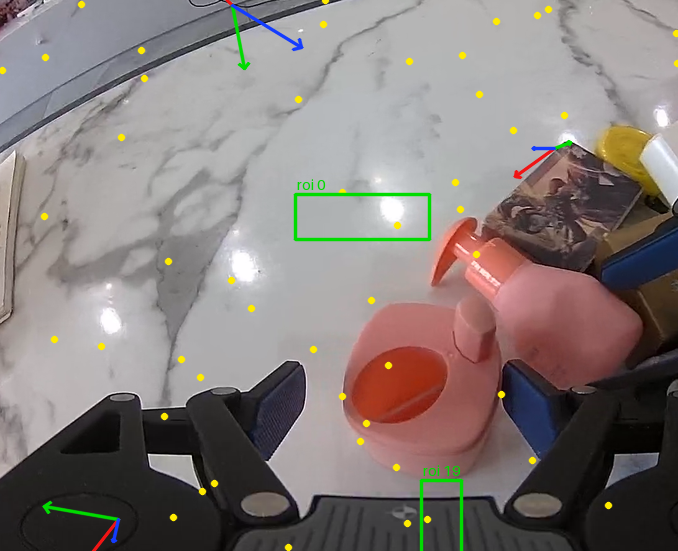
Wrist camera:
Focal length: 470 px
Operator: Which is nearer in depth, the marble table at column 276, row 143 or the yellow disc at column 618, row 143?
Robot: The yellow disc
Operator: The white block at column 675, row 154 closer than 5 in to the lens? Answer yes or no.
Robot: No
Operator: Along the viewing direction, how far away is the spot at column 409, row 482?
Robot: ~7.6 in
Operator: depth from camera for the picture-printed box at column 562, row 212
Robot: ~8.8 in
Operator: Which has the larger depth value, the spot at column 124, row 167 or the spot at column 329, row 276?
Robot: The spot at column 124, row 167
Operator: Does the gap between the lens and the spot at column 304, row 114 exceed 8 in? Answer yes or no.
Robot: Yes
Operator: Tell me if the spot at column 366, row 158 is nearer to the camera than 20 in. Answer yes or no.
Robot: Yes
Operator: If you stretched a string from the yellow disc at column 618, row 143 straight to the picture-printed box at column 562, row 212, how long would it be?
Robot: ~3.0 in
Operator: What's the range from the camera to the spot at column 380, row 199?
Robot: ~11.0 in
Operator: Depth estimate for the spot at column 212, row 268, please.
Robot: ~10.9 in
